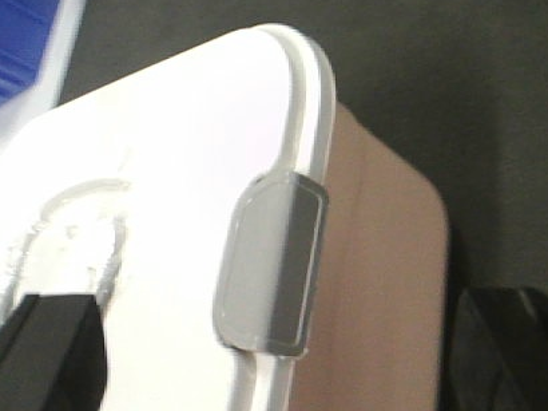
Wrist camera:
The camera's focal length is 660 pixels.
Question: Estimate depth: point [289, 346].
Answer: 21.9 cm.

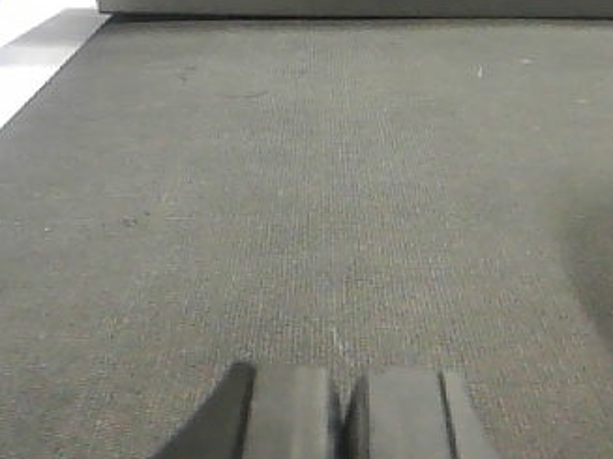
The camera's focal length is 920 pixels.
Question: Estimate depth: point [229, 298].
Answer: 43.8 cm.

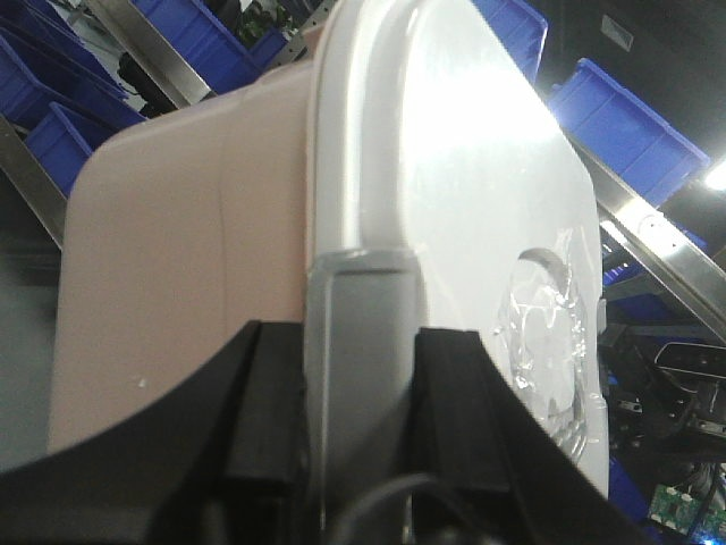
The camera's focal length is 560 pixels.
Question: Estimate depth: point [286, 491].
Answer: 7.3 cm.

